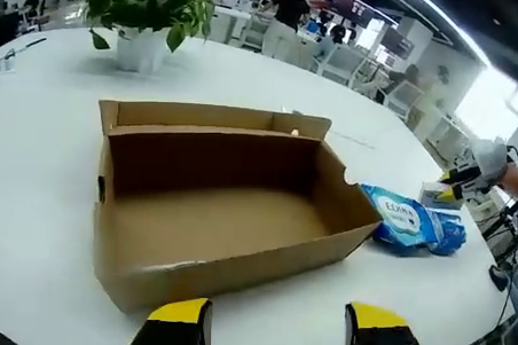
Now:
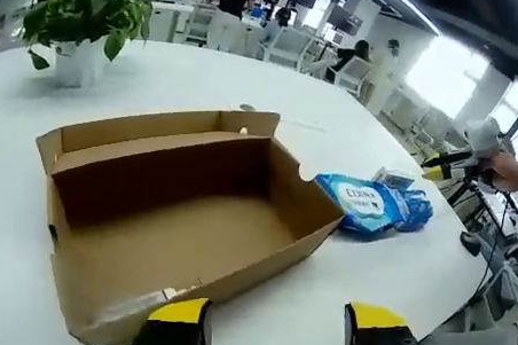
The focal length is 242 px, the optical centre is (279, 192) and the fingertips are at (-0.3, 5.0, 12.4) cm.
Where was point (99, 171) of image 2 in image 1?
[155, 142]
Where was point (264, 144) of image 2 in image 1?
[313, 146]
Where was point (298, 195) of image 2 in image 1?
[340, 197]
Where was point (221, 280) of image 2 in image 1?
[251, 257]
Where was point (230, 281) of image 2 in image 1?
[261, 266]
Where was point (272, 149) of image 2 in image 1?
[320, 151]
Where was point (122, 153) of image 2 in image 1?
[179, 130]
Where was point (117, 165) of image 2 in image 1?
[173, 140]
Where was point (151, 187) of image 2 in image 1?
[202, 167]
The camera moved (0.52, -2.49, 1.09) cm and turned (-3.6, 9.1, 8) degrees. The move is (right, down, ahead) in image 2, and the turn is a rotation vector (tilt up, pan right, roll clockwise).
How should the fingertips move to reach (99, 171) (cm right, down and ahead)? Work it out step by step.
Match in image 1: (155, 142)
Lens distortion: noticeable, but triangulation still works here
Without the rotation = (155, 142) rotated by (3.6, -9.1, -8) degrees = (92, 143)
Disparity in y = 143 - 171 = -28 px
Pixels from centre = 143 - 192 = -49 px
Depth = (focal length * move down - pixels from centre * move ahead) / disparity = (242 * (-2.49) - (-49) * 1.09) / (-28) = (-602.58 - (-53.41)) / (-28) = -549.17 / (-28) = 19.6 cm
Right of the camera: about -18.4 cm
Down from the camera: about -2.2 cm
From the fingertips = (right, down, depth) - fingertips = (-18.4, -2.2, 19.6) - (-0.3, 5.0, 12.4) = (-18.1, -7.2, 7.2) cm
Is that point where the fingertips would close? no
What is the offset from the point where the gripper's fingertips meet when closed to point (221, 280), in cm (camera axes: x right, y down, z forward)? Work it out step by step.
Match in image 1: (251, 257)
Lens distortion: too large to triangulate
Depth by eye: about 17.4 cm
Right of the camera: about -4.4 cm
Down from the camera: about 6.8 cm
From the fingertips = (right, down, depth) - fingertips = (-4.4, 6.8, 17.4) - (-0.3, 5.0, 12.4) = (-4.1, 1.8, 5.0) cm
Is that point where the fingertips would close? no
